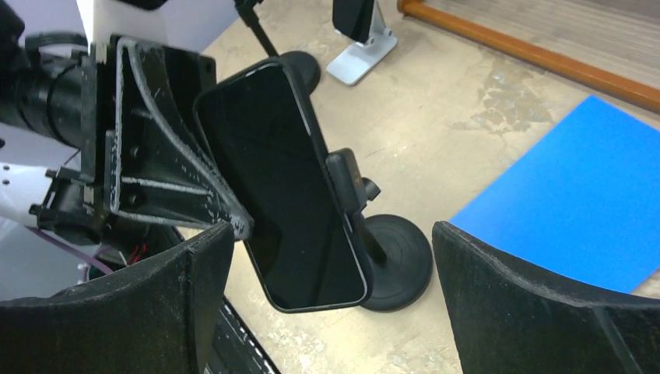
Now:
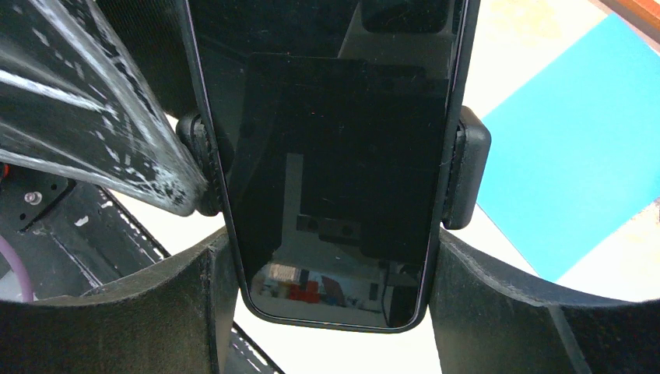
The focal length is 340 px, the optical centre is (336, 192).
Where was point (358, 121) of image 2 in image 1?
[281, 187]
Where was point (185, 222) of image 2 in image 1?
[248, 285]
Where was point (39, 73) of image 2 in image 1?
[152, 176]
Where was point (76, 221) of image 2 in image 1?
hidden
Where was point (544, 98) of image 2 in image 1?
[539, 170]
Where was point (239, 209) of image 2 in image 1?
moved
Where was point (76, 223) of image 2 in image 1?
hidden
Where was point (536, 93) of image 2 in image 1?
[531, 167]
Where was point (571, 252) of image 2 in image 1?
hidden
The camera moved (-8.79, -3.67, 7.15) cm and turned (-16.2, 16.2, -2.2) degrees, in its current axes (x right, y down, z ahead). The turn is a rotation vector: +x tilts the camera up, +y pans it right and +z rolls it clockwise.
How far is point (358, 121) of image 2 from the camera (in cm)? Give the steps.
Same point in image 1: (281, 187)
Lens distortion: small
Without the rotation = (281, 187) rotated by (16.2, -16.2, 2.2) degrees = (171, 77)
Shift in x = 171 - 358 = -187 px
Pixels from centre = 171 - 336 = -165 px
Depth = (focal length * move right - pixels from centre * move ahead) / shift = (340 * (-8.79) - (-165) * 7.15) / (-187) = (-2988.6 - (-1179.75)) / (-187) = -1808.85 / (-187) = 9.7 cm
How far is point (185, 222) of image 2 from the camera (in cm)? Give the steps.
Same point in image 1: (248, 285)
Lens distortion: small
Without the rotation = (248, 285) rotated by (16.2, -16.2, 2.2) degrees = (137, 186)
Shift in x = 137 - 185 = -48 px
Pixels from centre = 137 - 336 = -199 px
Depth = (focal length * move right - pixels from centre * move ahead) / shift = (340 * (-8.79) - (-199) * 7.15) / (-48) = (-2988.6 - (-1422.85)) / (-48) = -1565.75 / (-48) = 32.6 cm
